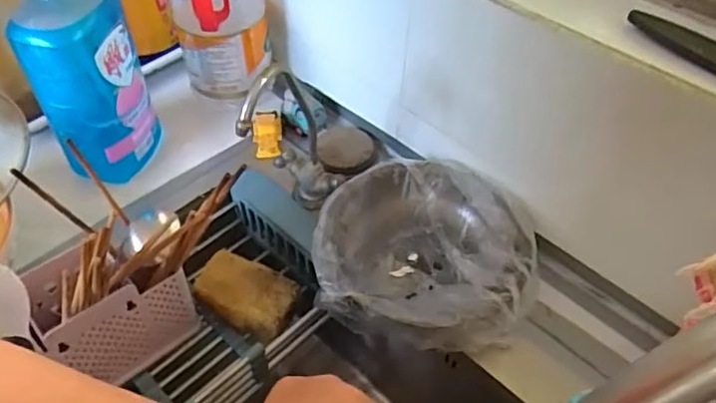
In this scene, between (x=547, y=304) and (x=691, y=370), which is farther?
(x=547, y=304)

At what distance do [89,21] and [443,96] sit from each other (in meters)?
0.37

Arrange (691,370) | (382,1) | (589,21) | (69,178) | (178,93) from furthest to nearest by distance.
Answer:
(178,93) > (69,178) > (382,1) > (589,21) > (691,370)

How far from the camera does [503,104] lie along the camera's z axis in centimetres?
56.6

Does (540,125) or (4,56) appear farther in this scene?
(4,56)

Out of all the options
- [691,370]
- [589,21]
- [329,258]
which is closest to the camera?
[691,370]

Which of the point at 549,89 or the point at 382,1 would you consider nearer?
the point at 549,89

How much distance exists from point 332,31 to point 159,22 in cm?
26.7

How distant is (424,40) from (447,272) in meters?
0.24

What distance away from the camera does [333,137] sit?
71.8 cm

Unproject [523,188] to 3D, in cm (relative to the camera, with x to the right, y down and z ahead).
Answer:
(17.3, -1.4, 60.4)

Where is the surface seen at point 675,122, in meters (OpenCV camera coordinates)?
(0.254, -0.063, 0.460)

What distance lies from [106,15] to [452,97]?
1.180 ft

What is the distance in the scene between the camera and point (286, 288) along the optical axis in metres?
0.62

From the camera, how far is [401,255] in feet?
1.99

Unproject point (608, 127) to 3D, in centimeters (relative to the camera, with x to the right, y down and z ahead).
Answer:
(21.9, -6.5, 50.4)

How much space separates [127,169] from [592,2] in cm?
52.0

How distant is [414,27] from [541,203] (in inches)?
8.79

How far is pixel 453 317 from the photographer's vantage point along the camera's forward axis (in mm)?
506

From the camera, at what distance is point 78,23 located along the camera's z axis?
55.3cm

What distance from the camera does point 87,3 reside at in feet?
1.84

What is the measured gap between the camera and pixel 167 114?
31.15 inches

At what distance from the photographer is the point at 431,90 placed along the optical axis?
0.61 m
